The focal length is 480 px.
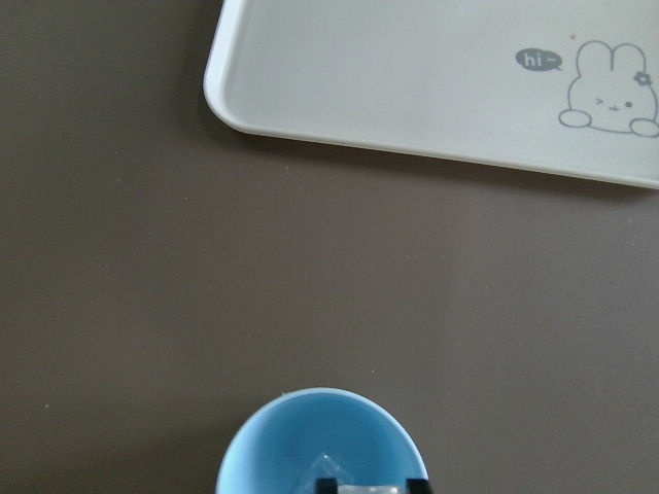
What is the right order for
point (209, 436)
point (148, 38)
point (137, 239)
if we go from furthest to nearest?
point (148, 38) → point (137, 239) → point (209, 436)

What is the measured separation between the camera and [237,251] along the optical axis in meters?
0.278

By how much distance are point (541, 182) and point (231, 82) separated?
199 millimetres

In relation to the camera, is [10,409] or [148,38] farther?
[148,38]

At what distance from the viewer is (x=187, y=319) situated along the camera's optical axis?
0.884 ft

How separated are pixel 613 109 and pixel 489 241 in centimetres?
11.3

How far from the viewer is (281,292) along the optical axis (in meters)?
0.271

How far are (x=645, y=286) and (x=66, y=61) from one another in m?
0.380

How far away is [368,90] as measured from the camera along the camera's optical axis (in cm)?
29.7

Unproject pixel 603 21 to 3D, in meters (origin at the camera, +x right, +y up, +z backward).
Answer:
(0.173, 0.143, -0.301)

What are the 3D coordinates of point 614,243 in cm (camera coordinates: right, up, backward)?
(16.0, 0.1, -26.8)

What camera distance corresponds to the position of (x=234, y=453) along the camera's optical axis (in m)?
0.205

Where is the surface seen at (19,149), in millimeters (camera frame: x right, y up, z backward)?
(-197, 60, -300)

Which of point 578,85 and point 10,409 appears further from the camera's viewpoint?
point 578,85

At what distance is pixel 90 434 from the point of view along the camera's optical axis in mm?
257

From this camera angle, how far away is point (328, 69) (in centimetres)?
30.1

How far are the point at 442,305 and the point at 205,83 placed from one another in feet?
0.638

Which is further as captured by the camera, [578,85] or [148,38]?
[148,38]

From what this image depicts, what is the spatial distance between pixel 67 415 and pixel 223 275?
4.45 inches

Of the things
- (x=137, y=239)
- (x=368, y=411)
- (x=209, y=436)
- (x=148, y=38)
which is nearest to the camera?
(x=368, y=411)

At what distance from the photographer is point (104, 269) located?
279 mm

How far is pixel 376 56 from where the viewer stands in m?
0.302

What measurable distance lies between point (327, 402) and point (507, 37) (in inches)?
9.74
